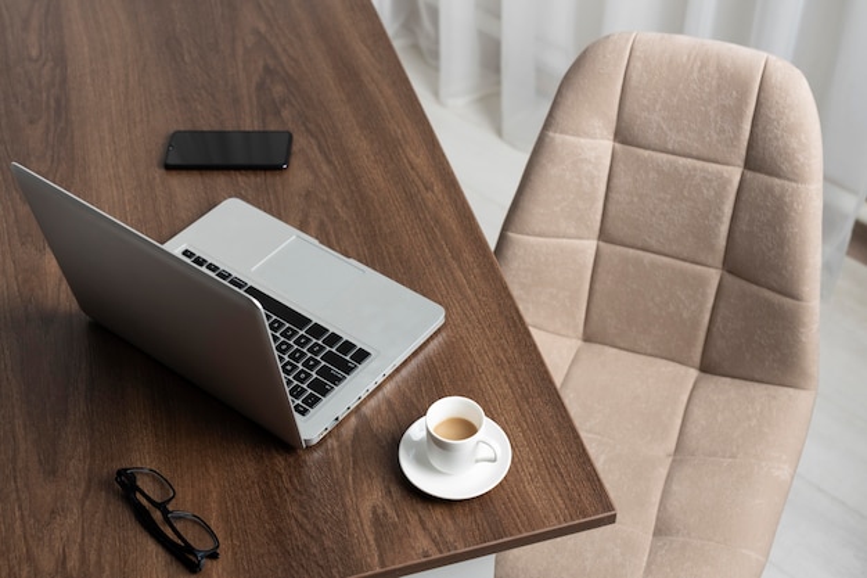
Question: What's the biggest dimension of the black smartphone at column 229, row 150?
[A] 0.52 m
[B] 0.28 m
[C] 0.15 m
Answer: [C]

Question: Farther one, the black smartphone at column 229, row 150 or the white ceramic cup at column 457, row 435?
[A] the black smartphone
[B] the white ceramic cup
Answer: [A]

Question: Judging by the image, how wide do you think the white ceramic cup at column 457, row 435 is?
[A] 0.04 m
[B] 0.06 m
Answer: [B]

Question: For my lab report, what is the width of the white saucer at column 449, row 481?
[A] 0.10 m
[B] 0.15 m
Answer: [A]

